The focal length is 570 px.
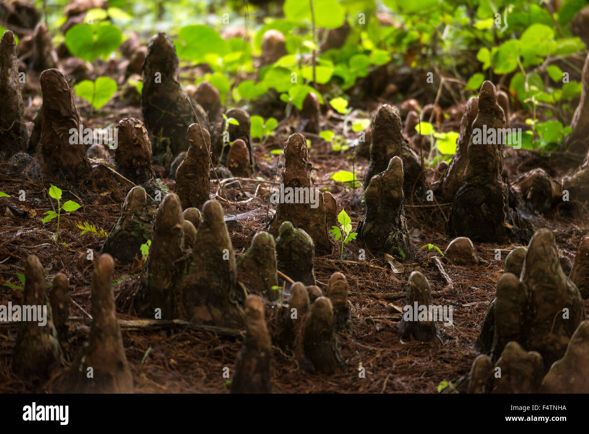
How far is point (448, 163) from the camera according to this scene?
587 centimetres

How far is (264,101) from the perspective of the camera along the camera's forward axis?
8.55 metres

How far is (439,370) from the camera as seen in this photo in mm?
3119

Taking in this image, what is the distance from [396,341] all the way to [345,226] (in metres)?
1.12

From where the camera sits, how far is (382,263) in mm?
4375

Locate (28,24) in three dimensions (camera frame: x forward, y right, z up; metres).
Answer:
(10.38, -4.84, 3.50)

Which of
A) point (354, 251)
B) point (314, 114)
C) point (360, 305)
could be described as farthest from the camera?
point (314, 114)

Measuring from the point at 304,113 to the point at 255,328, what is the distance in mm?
5436

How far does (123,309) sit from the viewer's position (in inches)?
129

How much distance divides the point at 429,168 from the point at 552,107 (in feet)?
7.75

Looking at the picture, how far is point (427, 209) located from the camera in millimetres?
5316

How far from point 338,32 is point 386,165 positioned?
531cm

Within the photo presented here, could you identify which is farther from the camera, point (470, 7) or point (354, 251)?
point (470, 7)

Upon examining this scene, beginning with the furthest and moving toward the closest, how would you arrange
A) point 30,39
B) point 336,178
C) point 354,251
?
1. point 30,39
2. point 336,178
3. point 354,251

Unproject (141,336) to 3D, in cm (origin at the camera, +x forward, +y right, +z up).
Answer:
(307, -83, -64)

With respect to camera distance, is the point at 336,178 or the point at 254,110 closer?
the point at 336,178

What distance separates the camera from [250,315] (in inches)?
101

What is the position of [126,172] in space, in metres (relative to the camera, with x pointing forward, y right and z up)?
(4.79, -1.41, 0.38)

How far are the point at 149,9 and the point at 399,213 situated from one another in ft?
39.7

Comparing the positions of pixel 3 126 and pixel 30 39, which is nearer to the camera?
pixel 3 126

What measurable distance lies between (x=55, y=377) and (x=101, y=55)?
5812 millimetres

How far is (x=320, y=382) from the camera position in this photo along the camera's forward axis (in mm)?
2947

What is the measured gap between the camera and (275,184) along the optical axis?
5.82 metres
